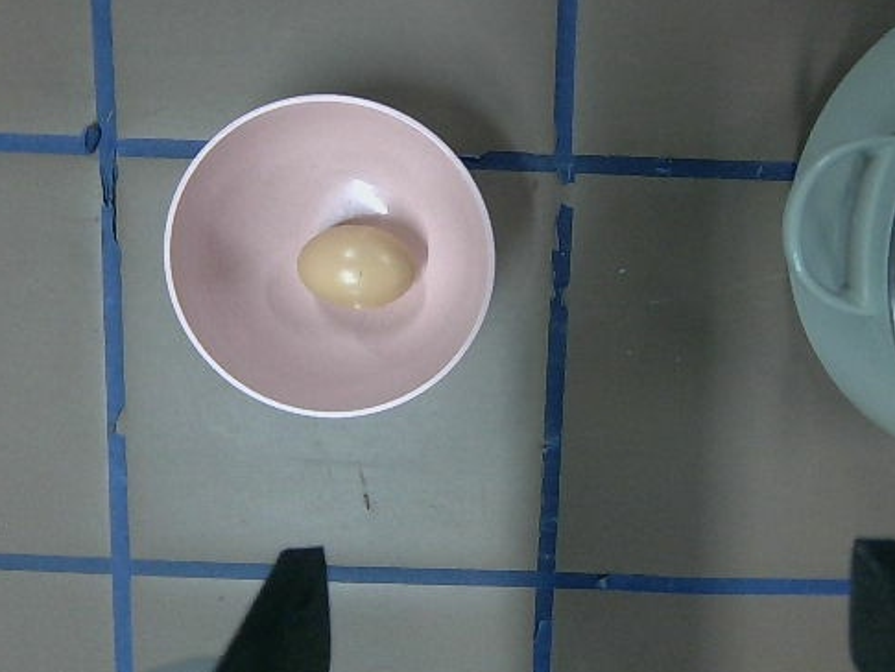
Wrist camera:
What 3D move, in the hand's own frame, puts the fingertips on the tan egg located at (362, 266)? Left: 8.9cm, up: 2.5cm, forward: 26.0cm
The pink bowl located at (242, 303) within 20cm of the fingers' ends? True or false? False
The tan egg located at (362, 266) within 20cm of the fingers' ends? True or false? False
